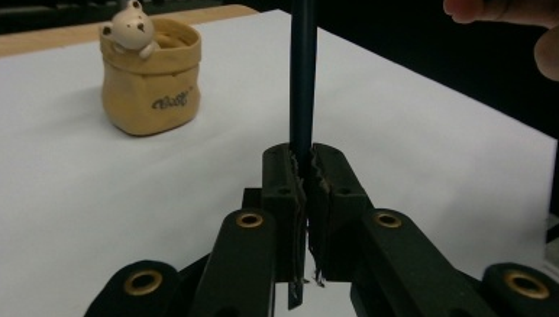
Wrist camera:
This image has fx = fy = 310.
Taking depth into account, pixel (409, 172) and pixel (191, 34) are 0.24 meters apart.
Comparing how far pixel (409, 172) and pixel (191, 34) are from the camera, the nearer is pixel (191, 34).
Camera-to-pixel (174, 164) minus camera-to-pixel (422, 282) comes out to 0.19 meters.
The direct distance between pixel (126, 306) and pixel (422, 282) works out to 0.05 meters.
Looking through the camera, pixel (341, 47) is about 0.53 meters away.
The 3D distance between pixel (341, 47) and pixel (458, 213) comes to 0.35 meters.
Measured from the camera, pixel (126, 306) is 0.05 meters away.
